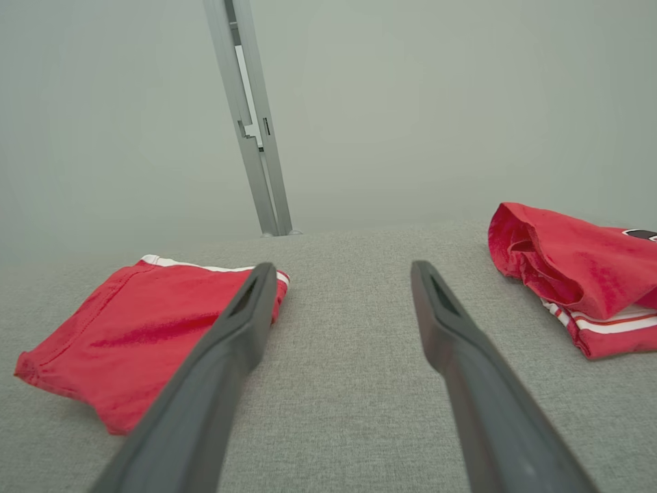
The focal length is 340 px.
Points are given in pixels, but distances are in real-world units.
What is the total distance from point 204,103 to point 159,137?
134 mm

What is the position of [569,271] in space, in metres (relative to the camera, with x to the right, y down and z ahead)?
(0.192, 0.020, 0.265)

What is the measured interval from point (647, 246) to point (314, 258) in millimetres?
336

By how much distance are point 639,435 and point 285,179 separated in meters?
0.695

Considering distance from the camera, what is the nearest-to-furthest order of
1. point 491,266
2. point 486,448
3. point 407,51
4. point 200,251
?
point 486,448
point 491,266
point 200,251
point 407,51

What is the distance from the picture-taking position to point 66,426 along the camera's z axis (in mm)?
244

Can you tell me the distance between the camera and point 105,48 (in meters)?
0.658

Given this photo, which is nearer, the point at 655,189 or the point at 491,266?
the point at 491,266

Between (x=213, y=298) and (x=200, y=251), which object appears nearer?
(x=213, y=298)

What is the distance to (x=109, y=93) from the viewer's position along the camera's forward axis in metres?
0.698

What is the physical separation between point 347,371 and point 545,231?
22.7 centimetres

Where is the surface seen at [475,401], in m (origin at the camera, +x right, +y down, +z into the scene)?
(0.029, 0.031, 0.066)

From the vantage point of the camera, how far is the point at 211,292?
30.0 centimetres

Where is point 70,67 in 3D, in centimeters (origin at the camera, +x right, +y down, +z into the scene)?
(-53.5, -37.1, 67.7)

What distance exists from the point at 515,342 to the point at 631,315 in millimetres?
94

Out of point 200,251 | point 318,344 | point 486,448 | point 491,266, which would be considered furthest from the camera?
point 200,251

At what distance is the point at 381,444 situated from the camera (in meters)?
0.208

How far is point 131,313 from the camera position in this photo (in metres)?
0.277

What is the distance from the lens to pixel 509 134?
2.267ft

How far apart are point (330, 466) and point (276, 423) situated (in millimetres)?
47

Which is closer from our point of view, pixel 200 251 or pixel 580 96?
pixel 200 251

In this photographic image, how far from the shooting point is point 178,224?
0.836 metres

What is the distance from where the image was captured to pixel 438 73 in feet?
2.121
